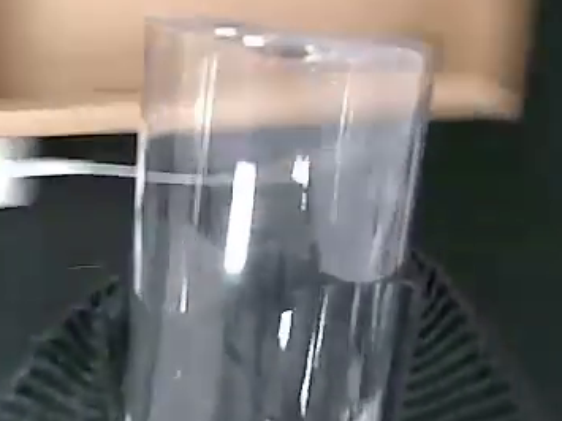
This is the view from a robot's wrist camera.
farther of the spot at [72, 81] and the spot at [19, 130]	the spot at [72, 81]
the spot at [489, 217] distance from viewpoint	238 millimeters
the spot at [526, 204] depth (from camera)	239 millimeters
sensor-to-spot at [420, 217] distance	235 millimeters
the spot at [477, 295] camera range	245 millimeters
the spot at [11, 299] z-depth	223 millimeters
